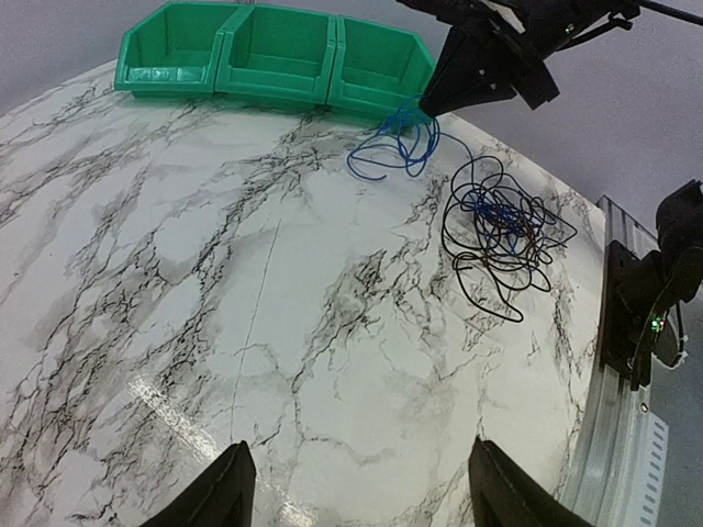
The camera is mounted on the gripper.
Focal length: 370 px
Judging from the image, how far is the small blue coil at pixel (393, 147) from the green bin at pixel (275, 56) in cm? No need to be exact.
25 cm
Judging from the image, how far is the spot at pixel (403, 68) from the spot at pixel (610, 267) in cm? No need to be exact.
38 cm
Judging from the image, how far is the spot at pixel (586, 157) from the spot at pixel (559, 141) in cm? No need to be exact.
5 cm
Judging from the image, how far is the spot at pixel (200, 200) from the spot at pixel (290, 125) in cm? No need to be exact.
14 cm
